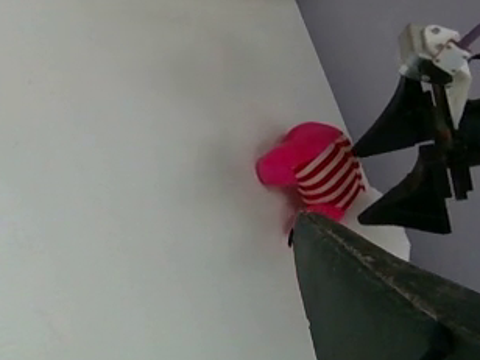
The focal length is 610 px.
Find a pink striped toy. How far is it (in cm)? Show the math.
Position in the image: (312, 162)
Edge pixels: (281, 142), (355, 196)
Apparent size = sqrt((355 - 281)**2 + (196 - 142)**2) = 92 px
Actual size ~ 9.1 cm
Depth = focal length * actual size / apparent size = 610 * 9.1 / 92 = 60.3 cm
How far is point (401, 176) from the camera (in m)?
0.822
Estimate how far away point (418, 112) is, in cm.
55.5
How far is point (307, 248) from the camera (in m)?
0.136
